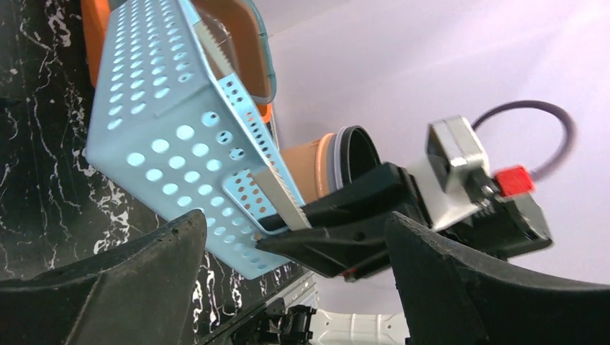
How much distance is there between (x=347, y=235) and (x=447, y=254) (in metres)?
0.152

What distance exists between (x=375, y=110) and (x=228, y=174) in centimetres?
73.3

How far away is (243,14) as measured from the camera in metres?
0.695

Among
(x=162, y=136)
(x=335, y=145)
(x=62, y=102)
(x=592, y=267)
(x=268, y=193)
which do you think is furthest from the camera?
(x=592, y=267)

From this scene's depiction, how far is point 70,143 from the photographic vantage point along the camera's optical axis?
1.396 ft

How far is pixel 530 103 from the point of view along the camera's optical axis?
2.276ft

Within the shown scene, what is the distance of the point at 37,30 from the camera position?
1.362ft

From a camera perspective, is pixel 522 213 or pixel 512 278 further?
pixel 522 213

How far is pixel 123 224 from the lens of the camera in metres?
0.470

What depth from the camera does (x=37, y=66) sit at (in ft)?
1.336

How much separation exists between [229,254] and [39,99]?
1.165 feet

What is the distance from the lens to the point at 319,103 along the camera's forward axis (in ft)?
3.043

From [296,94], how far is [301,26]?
0.206 metres

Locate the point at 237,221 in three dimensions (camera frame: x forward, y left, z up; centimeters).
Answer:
(23.0, 4.6, -3.3)

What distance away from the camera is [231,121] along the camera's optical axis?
0.168m

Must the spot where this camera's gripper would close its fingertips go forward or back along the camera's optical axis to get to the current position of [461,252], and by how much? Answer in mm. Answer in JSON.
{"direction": "back", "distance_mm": 59}

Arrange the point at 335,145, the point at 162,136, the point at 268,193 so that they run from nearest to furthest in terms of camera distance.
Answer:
the point at 162,136 → the point at 268,193 → the point at 335,145

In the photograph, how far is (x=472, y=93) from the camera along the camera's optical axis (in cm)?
75.0

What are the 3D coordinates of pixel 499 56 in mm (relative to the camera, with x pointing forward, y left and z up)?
(721, -469, 280)

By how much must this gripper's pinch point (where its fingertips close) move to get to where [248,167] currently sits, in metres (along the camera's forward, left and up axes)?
(0.042, 0.029, 0.023)

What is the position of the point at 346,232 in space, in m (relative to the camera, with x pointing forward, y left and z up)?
(0.240, -0.036, -0.044)

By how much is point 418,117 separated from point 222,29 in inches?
20.76

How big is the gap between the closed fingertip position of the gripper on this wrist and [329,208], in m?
0.107

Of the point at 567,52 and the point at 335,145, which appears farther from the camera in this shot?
the point at 567,52

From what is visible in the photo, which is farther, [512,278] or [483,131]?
[483,131]

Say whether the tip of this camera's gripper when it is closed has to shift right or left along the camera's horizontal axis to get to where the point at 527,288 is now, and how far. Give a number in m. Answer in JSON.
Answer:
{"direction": "right", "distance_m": 0.044}

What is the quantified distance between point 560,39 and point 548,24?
4.1 centimetres
